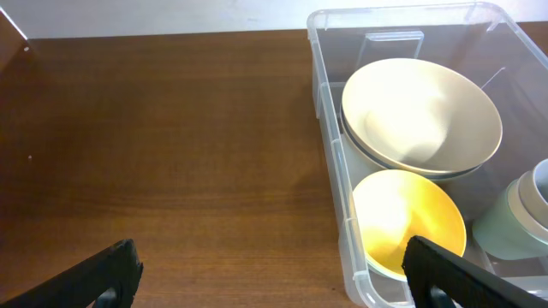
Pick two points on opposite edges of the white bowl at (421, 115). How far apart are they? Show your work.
Physical size: about 20.2 cm
Opposite edges: (343, 95), (500, 139)
Apparent size = sqrt((500 - 343)^2 + (139 - 95)^2) = 163 px
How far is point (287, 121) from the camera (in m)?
0.47
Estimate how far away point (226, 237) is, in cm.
36.1
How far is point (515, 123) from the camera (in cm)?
37.6
